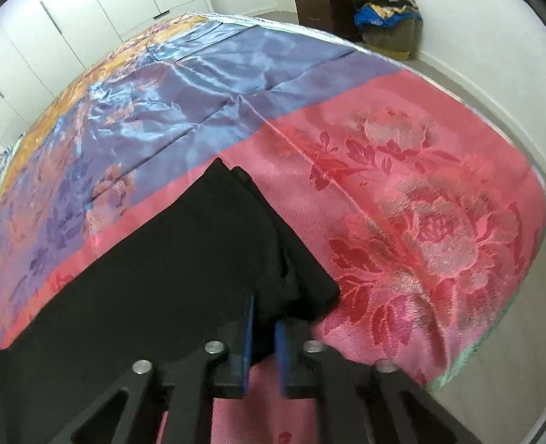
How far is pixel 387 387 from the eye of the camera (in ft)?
0.165

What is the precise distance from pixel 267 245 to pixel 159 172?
15.4cm

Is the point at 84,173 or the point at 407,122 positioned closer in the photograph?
the point at 407,122

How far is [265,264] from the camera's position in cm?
13.3

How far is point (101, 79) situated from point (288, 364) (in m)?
0.885

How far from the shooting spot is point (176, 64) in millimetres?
345

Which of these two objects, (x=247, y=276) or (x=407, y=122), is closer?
(x=247, y=276)

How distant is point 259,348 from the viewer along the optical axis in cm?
11.8

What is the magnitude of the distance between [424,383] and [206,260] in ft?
0.523

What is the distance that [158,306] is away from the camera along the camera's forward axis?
0.138m

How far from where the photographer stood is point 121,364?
12.2 cm

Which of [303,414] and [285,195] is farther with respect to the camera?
[285,195]

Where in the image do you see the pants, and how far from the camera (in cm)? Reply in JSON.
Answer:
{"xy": [168, 275], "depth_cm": 14.7}

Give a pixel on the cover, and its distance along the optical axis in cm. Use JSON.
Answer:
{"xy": [394, 208], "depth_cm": 15.3}

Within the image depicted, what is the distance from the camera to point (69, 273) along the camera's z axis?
0.624 ft

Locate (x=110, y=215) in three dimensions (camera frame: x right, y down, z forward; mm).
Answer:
(-175, -11, 211)

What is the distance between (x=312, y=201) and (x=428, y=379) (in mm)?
145

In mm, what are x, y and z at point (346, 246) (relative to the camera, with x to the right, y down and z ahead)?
(48, 15, 148)

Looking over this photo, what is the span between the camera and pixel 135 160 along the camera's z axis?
24.0cm
